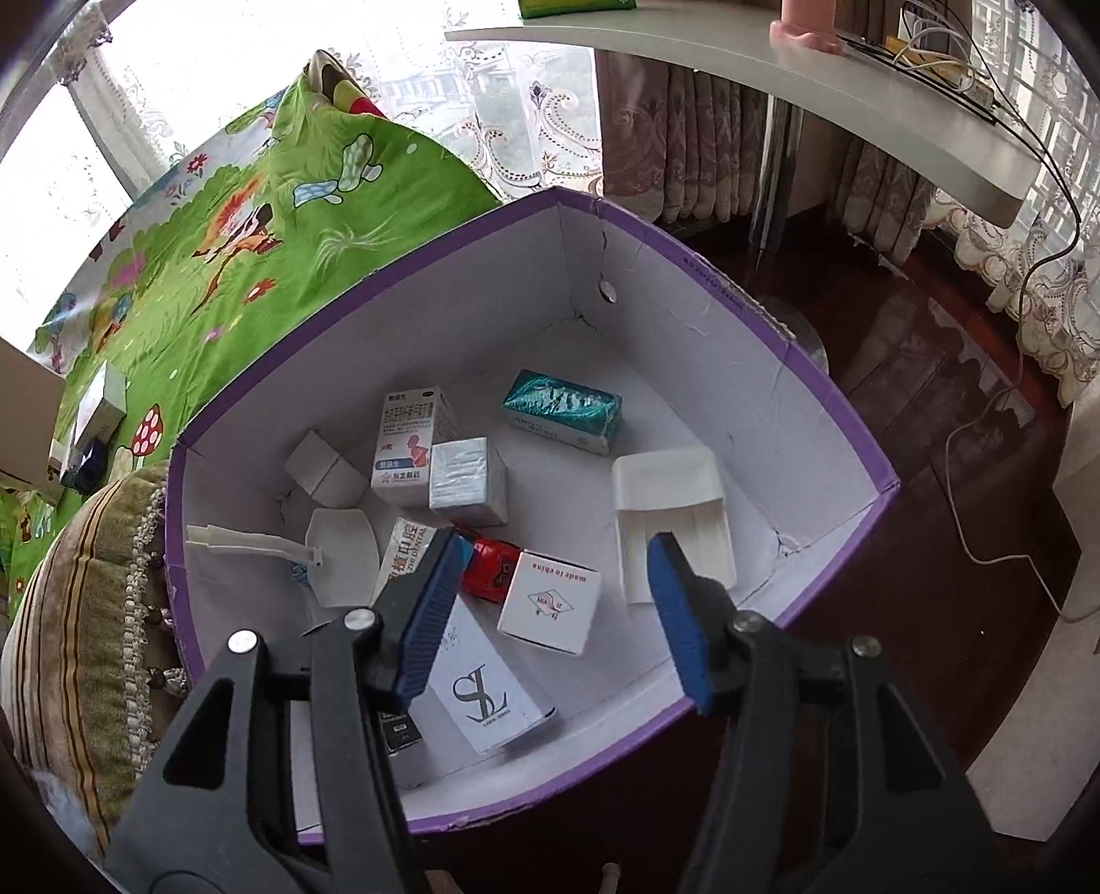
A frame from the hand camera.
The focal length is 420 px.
Operator: To reach where the purple-rimmed box located at (787, 351) sits, must the white scoop located at (671, 513) move closer to the camera or farther from the camera?
Robot: closer
Operator: In the wrist camera image, does the silver-faced box located at (469, 482) need to be moved right or left to be at the white scoop located at (671, 513)?
Robot: right
Operator: The purple-rimmed box located at (787, 351) is the destination. Which way should the teal carton located at (564, 410) be pushed: left or right?
Robot: right
Operator: hey, quick one: if someone slid the purple-rimmed box located at (787, 351) over to the teal carton located at (564, 410), would it be getting closer to the camera or farther from it?
Robot: farther
Operator: Is the teal carton located at (564, 410) less broad than 7 centimetres? True or false?
Robot: true
